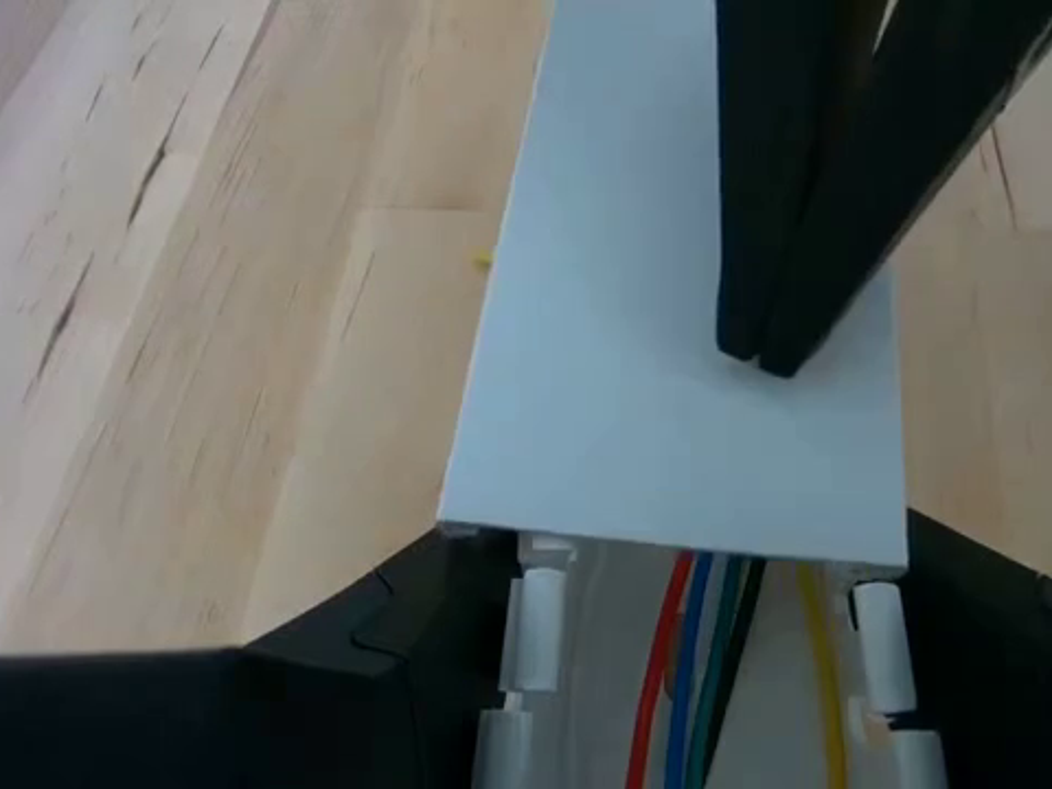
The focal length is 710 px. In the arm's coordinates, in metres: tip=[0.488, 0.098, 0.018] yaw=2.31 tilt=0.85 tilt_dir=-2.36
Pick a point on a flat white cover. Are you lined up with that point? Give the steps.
Flat white cover: pixel (665, 417)
Going straight down, the gripper lands at: (691, 524)
Offset right in the image ≈ -0.004 m
Offset up in the image ≈ 0.002 m
Image right, in the arm's axes = (cos(yaw), sin(yaw)) = (cos(2.31), sin(2.31)) = (-0.674, 0.739)
Image up, in the arm's axes = (-sin(yaw), cos(yaw)) = (-0.739, -0.674)
Move = offset right × image right + offset up × image up = -0.004 × (-0.674, 0.739) + 0.002 × (-0.739, -0.674) = (0.001, -0.004) m
New position = tip + move = (0.488, 0.098) + (0.001, -0.004) = (0.489, 0.094) m
Length of the move = √(0.001² + (-0.004)²) = 0.004 m
Lined up (within 0.02 m)? 0.004 < 0.02, so yes
